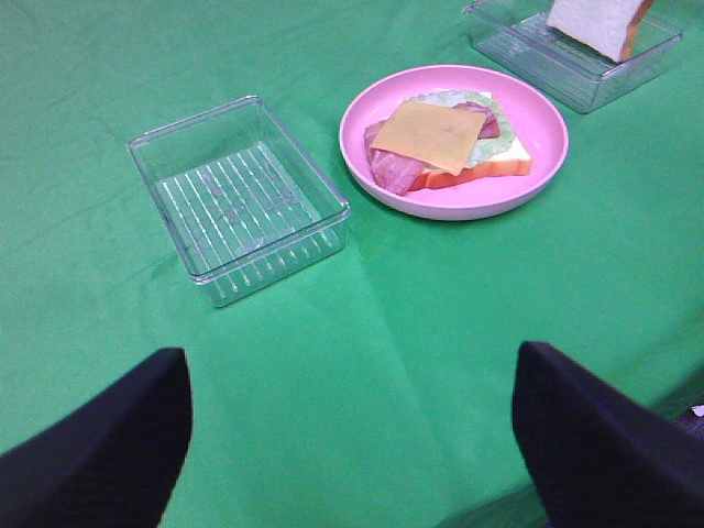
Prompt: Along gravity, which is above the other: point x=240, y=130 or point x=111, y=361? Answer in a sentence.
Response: The one that's higher is point x=240, y=130.

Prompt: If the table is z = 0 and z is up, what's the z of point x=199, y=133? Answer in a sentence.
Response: Point x=199, y=133 is 33 mm above the table.

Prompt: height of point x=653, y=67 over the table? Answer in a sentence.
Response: Measured up from the table, point x=653, y=67 is at 22 mm.

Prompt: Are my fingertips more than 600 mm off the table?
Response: No.

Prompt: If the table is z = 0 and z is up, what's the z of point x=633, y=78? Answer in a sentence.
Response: Measured up from the table, point x=633, y=78 is at 20 mm.

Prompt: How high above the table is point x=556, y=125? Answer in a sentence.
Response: Measured up from the table, point x=556, y=125 is at 28 mm.

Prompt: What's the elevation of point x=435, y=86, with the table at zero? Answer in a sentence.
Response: Relative to the table, the height of point x=435, y=86 is 20 mm.

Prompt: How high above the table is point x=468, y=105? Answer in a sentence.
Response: Point x=468, y=105 is 29 mm above the table.

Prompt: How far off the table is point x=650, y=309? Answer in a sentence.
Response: Relative to the table, the height of point x=650, y=309 is 0 mm.

